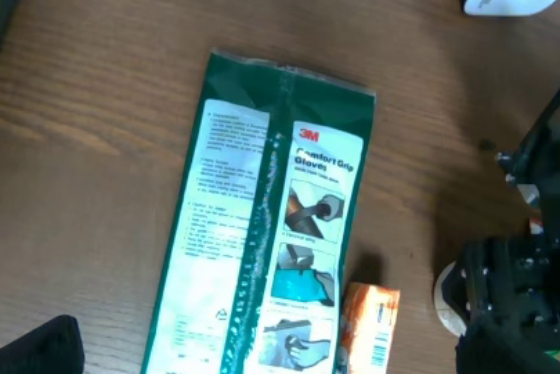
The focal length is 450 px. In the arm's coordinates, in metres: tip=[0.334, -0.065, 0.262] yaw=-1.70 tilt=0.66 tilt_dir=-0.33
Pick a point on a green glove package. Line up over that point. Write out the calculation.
Green glove package: pixel (238, 367)
Where the gripper would land: (215, 290)
Offset right in the picture ≈ 0.018 m
Offset up in the picture ≈ -0.052 m
Picture right, in the arm's axes = (cos(yaw), sin(yaw)) = (cos(-1.70), sin(-1.70)) = (-0.129, -0.992)
Picture up, in the arm's axes = (-sin(yaw), cos(yaw)) = (0.992, -0.129)
Move = offset right · picture right + offset up · picture up = 0.018 · (-0.129, -0.992) + (-0.052) · (0.992, -0.129) = (-0.054, -0.011) m
Goal = tip + move = (0.334, -0.065) + (-0.054, -0.011) = (0.280, -0.076) m
Length of the move = √((-0.054)² + (-0.011)²) = 0.055 m
Lined up already (within 0.02 m)? 0.055 ≥ 0.02, so no
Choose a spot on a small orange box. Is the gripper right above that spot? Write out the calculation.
Small orange box: pixel (369, 313)
Where the gripper would land: (215, 290)
Offset right in the picture ≈ 0.110 m
Offset up in the picture ≈ -0.015 m
Picture right, in the arm's axes = (cos(yaw), sin(yaw)) = (cos(-1.70), sin(-1.70)) = (-0.129, -0.992)
Picture up, in the arm's axes = (-sin(yaw), cos(yaw)) = (0.992, -0.129)
Move = offset right · picture right + offset up · picture up = 0.110 · (-0.129, -0.992) + (-0.015) · (0.992, -0.129) = (-0.029, -0.107) m
Goal = tip + move = (0.334, -0.065) + (-0.029, -0.107) = (0.305, -0.172) m
Length of the move = √((-0.029)² + (-0.107)²) = 0.111 m
Lined up (within 0.02 m)? 0.111 ≥ 0.02, so no
